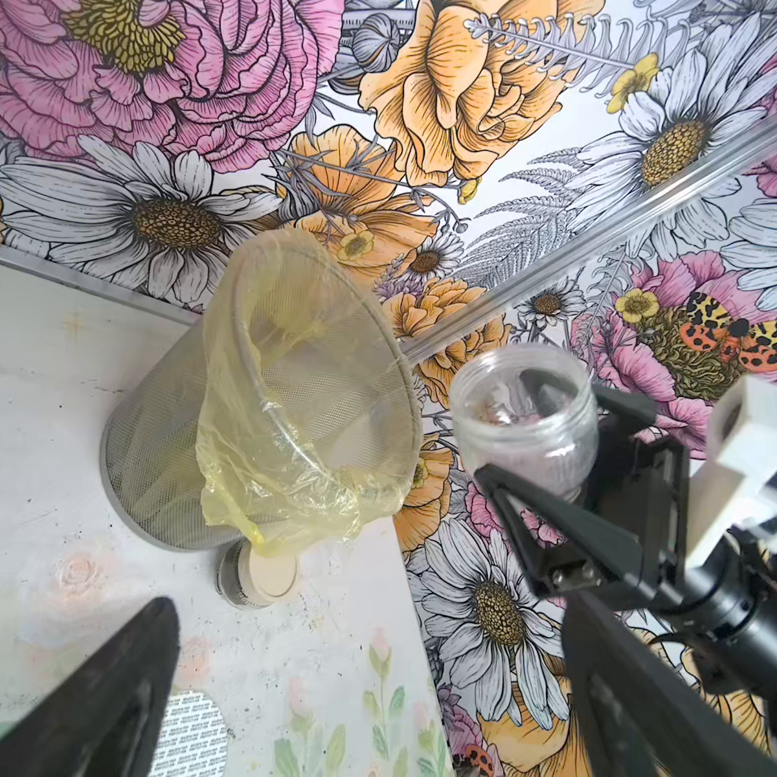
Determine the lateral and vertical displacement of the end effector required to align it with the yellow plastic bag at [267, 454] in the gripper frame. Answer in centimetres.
Left by 8.0 centimetres, then down by 10.4 centimetres.
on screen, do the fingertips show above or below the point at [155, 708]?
Above.
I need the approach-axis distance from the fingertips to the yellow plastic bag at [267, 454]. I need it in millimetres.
199 millimetres.
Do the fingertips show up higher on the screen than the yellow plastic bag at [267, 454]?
No.
